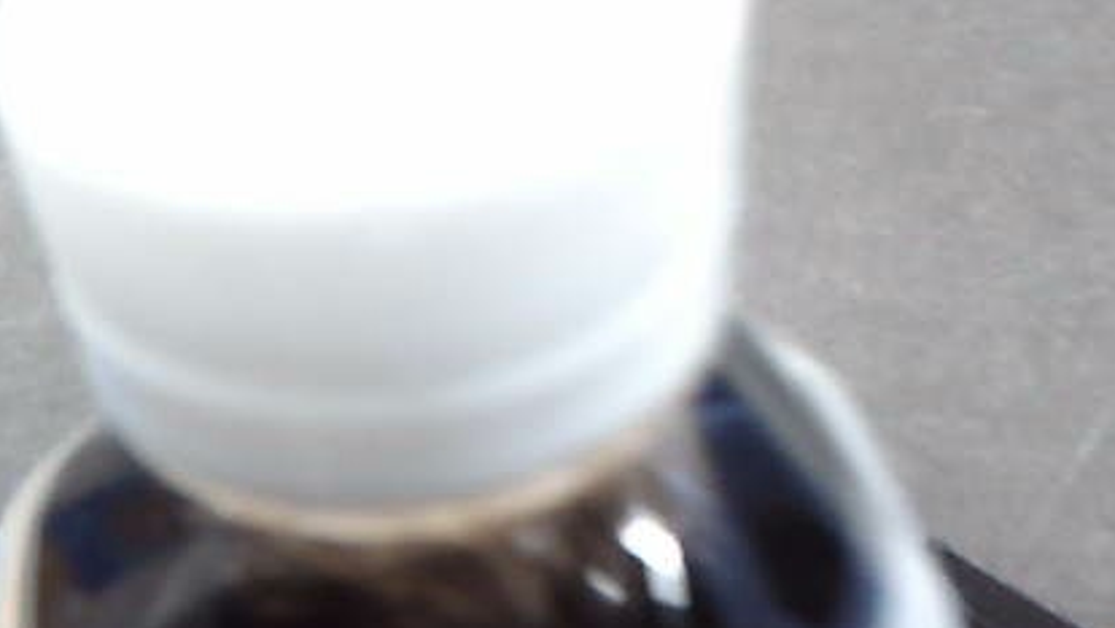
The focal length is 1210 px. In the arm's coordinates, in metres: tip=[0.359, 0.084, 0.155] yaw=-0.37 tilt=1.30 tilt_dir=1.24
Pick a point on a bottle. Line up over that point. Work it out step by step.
Bottle: at (381, 192)
Where the gripper would land: (542, 587)
Offset right in the picture ≈ -0.011 m
Offset up in the picture ≈ 0.018 m
Picture right, in the arm's axes = (cos(yaw), sin(yaw)) = (cos(-0.37), sin(-0.37)) = (0.932, -0.362)
Picture up, in the arm's axes = (-sin(yaw), cos(yaw)) = (0.362, 0.932)
Move = offset right × picture right + offset up × picture up = -0.011 × (0.932, -0.362) + 0.018 × (0.362, 0.932) = (-0.004, 0.021) m
Target = tip + move = (0.359, 0.084) + (-0.004, 0.021) = (0.355, 0.105) m
Length of the move = √((-0.004)² + 0.021²) = 0.021 m
Lined up before moving (within 0.02 m)? 0.021 ≥ 0.02, so no
